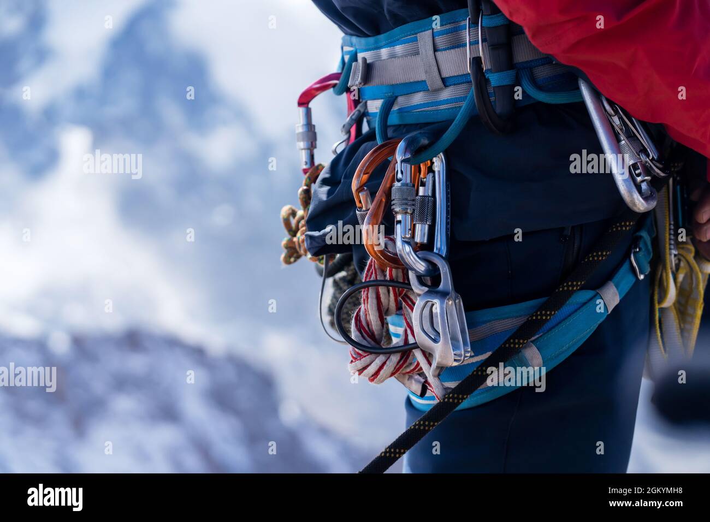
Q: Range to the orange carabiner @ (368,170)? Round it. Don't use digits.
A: Seventy-two centimetres
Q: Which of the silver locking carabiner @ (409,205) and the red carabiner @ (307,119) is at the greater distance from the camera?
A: The red carabiner
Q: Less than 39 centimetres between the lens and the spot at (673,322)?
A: No
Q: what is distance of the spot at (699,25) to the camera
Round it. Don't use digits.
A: Sixty-six centimetres
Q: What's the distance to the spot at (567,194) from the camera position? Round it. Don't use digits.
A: Seventy-two centimetres
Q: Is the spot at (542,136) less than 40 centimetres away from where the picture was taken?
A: No
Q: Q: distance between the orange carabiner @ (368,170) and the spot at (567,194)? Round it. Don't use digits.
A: Fourteen centimetres
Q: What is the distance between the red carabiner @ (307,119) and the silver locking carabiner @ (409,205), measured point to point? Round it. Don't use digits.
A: Twenty-four centimetres
